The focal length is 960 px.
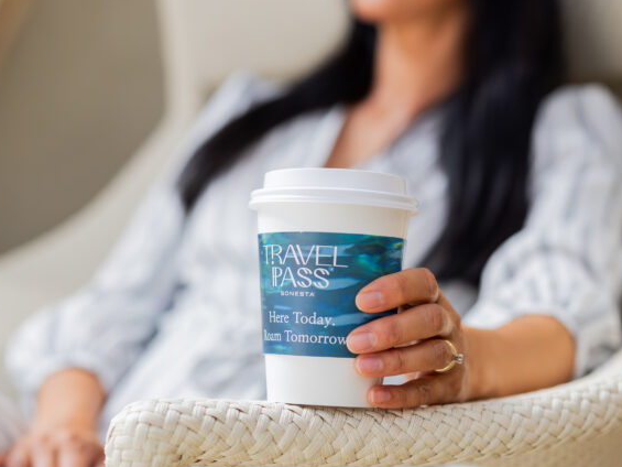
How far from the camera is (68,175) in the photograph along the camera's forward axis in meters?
2.18

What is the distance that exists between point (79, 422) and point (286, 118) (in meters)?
0.47

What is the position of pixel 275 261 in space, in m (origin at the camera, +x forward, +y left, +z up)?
(0.50, 0.02, -0.01)

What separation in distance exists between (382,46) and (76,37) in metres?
1.20

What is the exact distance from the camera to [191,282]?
41.4 inches

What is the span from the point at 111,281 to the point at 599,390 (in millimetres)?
605

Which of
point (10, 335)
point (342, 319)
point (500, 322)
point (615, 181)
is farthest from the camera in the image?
point (10, 335)

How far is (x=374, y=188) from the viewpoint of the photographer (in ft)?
1.63

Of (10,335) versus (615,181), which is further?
(10,335)

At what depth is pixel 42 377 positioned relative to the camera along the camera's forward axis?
0.93m

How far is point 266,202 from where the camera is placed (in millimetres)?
497

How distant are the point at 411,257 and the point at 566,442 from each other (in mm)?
374

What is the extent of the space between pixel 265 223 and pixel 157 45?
5.94 feet

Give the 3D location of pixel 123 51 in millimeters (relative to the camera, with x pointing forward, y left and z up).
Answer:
(2201, 434, 423)

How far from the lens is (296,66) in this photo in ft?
4.38

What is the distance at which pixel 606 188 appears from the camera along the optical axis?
2.95 feet

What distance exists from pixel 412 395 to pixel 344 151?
583 mm

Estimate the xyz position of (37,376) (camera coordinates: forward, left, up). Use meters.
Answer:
(0.93, 0.27, -0.14)

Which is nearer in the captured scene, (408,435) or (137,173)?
(408,435)

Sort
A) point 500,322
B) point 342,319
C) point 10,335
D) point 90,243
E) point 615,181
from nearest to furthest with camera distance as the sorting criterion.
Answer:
point 342,319 → point 500,322 → point 615,181 → point 10,335 → point 90,243

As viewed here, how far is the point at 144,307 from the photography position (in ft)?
3.44

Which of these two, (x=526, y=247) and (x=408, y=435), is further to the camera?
(x=526, y=247)

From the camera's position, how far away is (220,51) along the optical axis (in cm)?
136
